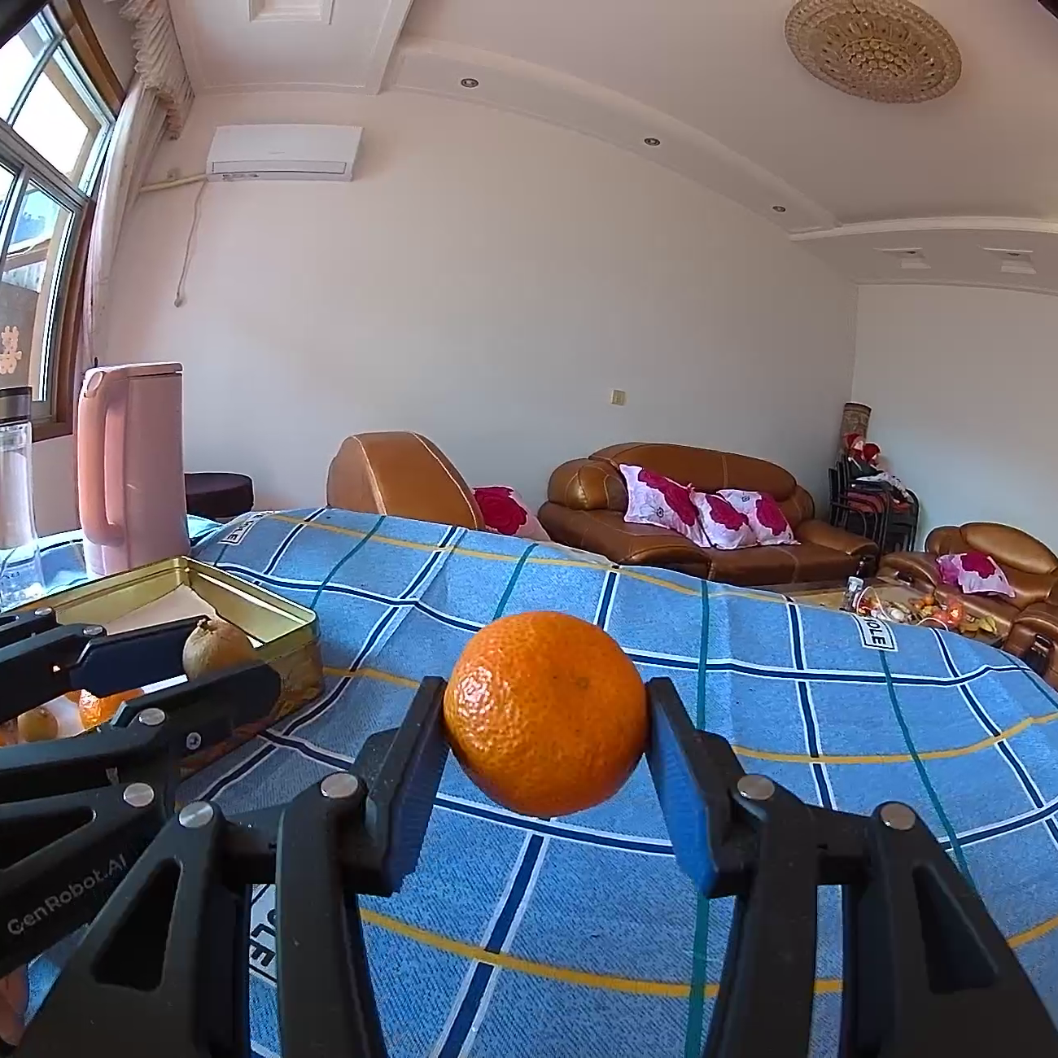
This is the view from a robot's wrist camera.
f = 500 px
Input: The arm must reach the orange at <544, 710>, starting from the brown fruit at <213, 644>; which direction across the image is that, right or left?
Output: right
Input: To correct an aim that landed on the orange at <544, 710> when the brown fruit at <213, 644> was the target, which way in the image should it move, left or right?
Output: left
